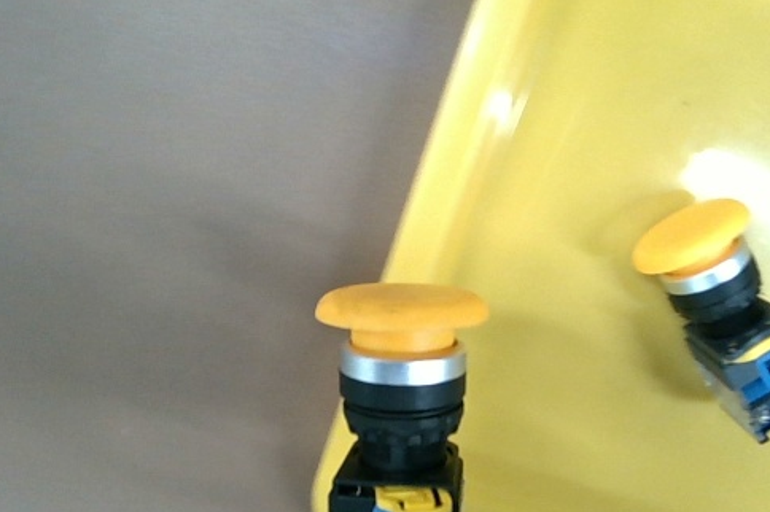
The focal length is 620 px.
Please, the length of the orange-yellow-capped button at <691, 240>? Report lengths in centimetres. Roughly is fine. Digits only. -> 4
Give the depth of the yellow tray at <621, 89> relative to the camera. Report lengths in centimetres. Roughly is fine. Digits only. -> 20
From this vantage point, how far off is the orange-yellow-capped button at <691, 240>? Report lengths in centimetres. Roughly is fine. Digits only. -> 19
